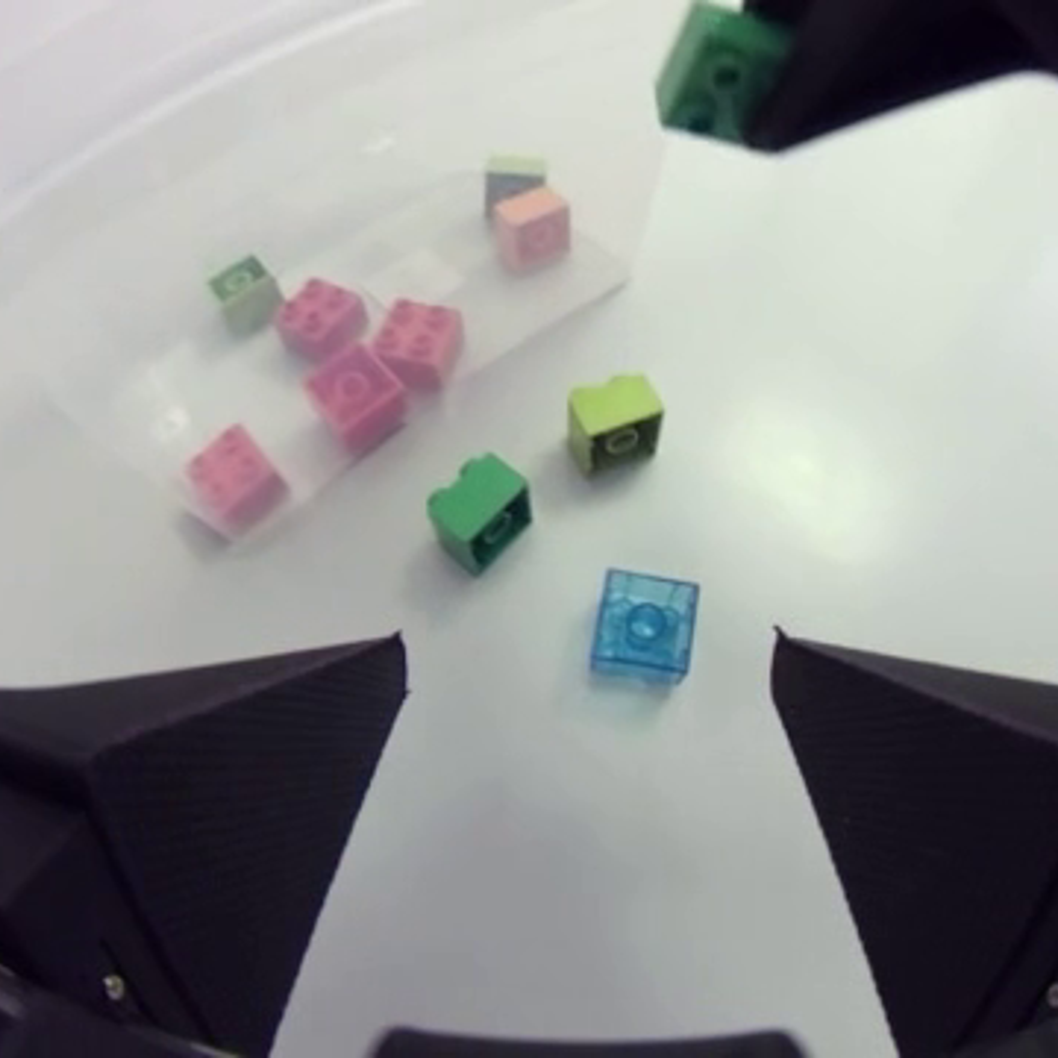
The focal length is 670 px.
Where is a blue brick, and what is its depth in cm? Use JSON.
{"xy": [645, 624], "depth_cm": 21.5}
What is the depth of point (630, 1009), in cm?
16.7
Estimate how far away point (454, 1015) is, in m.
0.163
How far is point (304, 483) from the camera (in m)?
0.254
